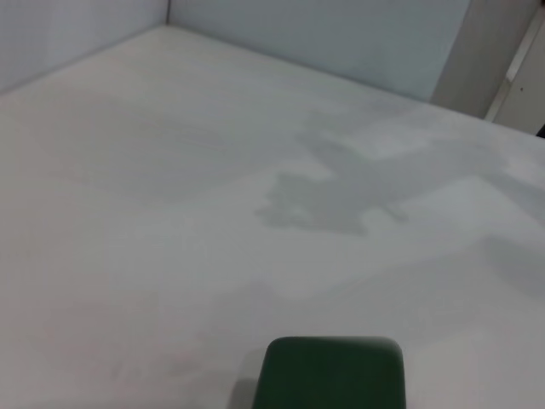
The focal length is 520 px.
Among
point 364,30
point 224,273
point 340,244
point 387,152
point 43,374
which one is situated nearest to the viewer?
point 43,374

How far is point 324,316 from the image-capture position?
31.8cm

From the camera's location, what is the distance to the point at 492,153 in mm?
602

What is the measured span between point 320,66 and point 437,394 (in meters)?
0.515

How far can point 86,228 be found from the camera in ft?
1.104

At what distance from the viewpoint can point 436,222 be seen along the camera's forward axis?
444 mm

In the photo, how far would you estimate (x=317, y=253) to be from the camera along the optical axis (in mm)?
370

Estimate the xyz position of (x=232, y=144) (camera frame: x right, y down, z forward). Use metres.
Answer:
(-0.032, -0.058, 0.482)

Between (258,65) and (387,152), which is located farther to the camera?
(258,65)

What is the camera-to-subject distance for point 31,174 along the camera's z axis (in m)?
0.373

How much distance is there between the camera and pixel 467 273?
39.1 centimetres

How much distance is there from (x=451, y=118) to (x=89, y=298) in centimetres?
53.8

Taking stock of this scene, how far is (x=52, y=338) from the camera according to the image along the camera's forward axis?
26.2cm

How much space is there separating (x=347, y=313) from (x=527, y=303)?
5.74 inches

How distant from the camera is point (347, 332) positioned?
311 millimetres

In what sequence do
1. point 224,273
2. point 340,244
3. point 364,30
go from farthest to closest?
point 364,30 → point 340,244 → point 224,273

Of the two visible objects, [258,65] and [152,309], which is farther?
[258,65]

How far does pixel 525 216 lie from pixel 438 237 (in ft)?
0.401

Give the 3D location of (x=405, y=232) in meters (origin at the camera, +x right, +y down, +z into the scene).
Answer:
(0.112, 0.020, 0.420)

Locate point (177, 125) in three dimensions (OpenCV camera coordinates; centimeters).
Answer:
(-8.4, -7.6, 48.6)

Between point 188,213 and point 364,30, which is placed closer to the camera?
point 188,213

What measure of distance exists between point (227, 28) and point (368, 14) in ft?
0.624

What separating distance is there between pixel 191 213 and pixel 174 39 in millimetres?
391
